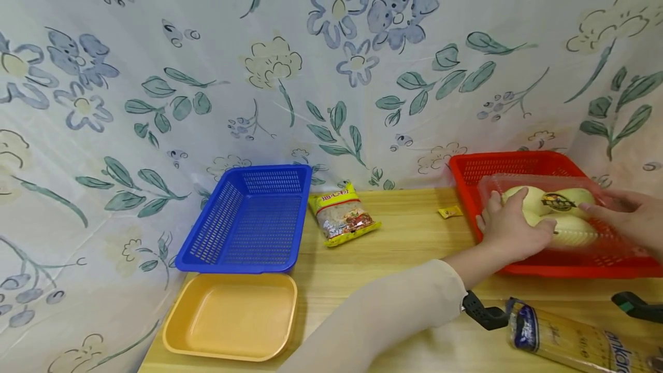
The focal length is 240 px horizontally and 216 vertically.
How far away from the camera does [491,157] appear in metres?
0.627

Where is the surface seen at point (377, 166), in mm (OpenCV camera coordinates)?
(135, -60, 655)

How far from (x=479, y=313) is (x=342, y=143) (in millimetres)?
455

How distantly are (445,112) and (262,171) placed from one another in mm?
511

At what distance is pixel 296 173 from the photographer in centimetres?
71.1

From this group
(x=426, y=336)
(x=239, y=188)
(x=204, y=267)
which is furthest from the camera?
(x=239, y=188)

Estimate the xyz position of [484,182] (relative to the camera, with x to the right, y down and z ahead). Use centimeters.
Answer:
(32.6, -0.9, 50.4)

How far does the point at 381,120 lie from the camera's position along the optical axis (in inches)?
21.52

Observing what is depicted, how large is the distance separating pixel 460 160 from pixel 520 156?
144 mm

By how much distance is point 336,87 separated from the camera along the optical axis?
50.3 cm

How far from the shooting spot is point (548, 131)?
1.866 ft

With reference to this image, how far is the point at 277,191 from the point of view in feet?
2.498

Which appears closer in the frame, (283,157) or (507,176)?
(507,176)

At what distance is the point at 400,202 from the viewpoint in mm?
673

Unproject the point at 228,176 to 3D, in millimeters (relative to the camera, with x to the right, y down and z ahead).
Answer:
(-285, -32, 707)

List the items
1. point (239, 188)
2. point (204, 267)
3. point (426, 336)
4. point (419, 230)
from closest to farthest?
1. point (426, 336)
2. point (204, 267)
3. point (419, 230)
4. point (239, 188)

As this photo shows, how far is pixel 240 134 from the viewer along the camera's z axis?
623mm

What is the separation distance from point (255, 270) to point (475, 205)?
477mm

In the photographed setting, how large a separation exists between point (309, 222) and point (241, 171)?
26.9cm

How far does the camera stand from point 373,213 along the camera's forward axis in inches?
25.64

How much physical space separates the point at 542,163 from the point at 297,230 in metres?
0.635

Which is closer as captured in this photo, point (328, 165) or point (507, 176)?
point (507, 176)

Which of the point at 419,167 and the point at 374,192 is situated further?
the point at 374,192
